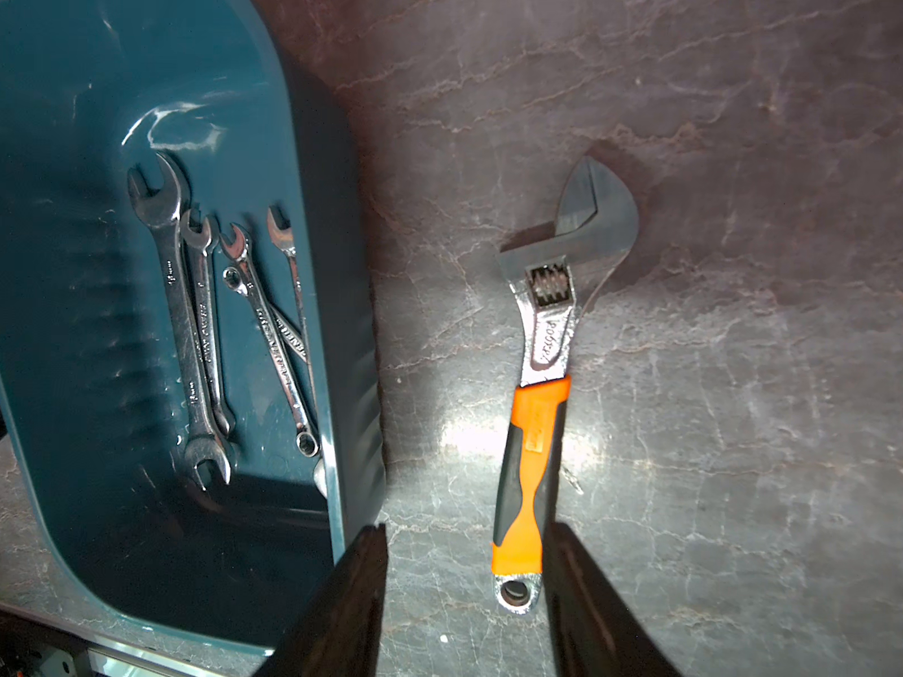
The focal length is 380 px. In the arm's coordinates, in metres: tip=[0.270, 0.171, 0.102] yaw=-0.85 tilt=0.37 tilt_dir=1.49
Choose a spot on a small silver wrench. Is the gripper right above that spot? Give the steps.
Small silver wrench: pixel (159, 207)
Where the gripper would land: (510, 418)
Gap right in the picture ~ -0.187 m
Gap up in the picture ~ 0.089 m
Picture right, in the arm's axes = (cos(yaw), sin(yaw)) = (cos(-0.85), sin(-0.85)) = (0.660, -0.751)
Picture up, in the arm's axes = (-sin(yaw), cos(yaw)) = (0.751, 0.660)
Move = gap right * picture right + gap up * picture up = -0.187 * (0.660, -0.751) + 0.089 * (0.751, 0.660) = (-0.057, 0.199) m
New position = tip + move = (0.270, 0.171) + (-0.057, 0.199) = (0.213, 0.370) m
Length of the move = sqrt((-0.057)**2 + 0.199**2) = 0.207 m
Lined up (within 0.02 m)? 0.207 >= 0.02, so no
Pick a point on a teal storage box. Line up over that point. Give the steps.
Teal storage box: pixel (69, 88)
Where the gripper would land: (510, 418)
Gap right in the picture ~ -0.198 m
Gap up in the picture ~ 0.134 m
Picture right, in the arm's axes = (cos(yaw), sin(yaw)) = (cos(-0.85), sin(-0.85)) = (0.660, -0.751)
Picture up, in the arm's axes = (-sin(yaw), cos(yaw)) = (0.751, 0.660)
Move = gap right * picture right + gap up * picture up = -0.198 * (0.660, -0.751) + 0.134 * (0.751, 0.660) = (-0.030, 0.237) m
New position = tip + move = (0.270, 0.171) + (-0.030, 0.237) = (0.240, 0.408) m
Length of the move = sqrt((-0.030)**2 + 0.237**2) = 0.239 m
Already lined up (within 0.02 m)? 0.239 >= 0.02, so no
